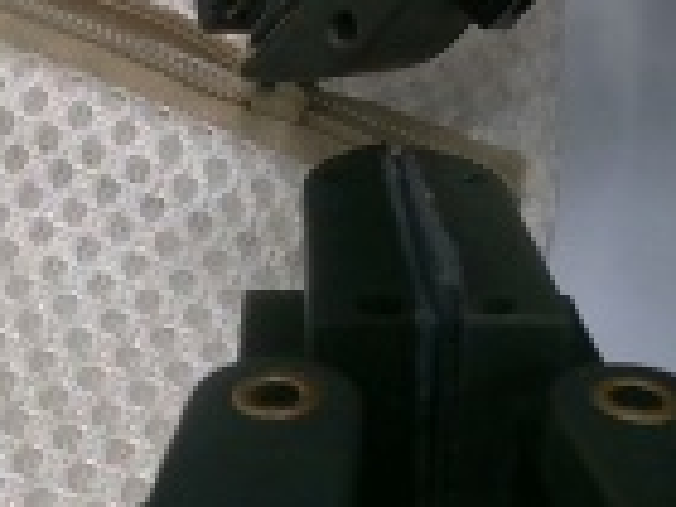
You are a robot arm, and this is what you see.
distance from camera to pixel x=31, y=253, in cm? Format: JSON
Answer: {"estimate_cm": 10.2}
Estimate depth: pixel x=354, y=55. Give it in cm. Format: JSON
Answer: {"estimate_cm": 9.7}
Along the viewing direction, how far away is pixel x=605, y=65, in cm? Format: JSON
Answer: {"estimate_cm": 13.1}
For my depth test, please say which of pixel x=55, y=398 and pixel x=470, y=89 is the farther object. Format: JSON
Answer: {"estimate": "pixel x=470, y=89"}
